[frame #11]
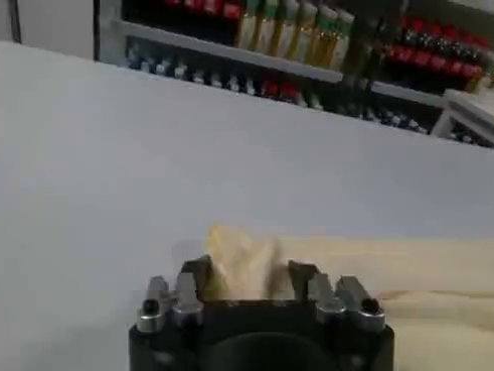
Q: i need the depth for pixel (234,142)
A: About 36.9 cm.
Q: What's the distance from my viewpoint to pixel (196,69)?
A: The camera is 130.3 cm from pixel (196,69).
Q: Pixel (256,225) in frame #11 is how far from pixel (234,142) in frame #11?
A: My estimate is 13.3 cm.
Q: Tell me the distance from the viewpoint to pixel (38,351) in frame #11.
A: Approximately 15.5 cm.
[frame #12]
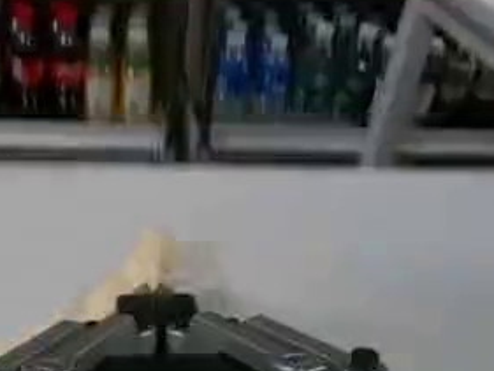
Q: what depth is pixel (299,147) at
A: Roughly 116.4 cm.
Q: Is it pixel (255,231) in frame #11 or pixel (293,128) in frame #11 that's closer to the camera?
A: The closer one is pixel (255,231) in frame #11.
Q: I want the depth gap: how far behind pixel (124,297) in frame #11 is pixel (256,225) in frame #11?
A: Looks like 7.9 cm.
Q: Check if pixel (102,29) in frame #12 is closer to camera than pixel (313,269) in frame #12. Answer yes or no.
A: no
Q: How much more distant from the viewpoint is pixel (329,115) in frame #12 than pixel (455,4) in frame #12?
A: Around 46.0 cm, I think.
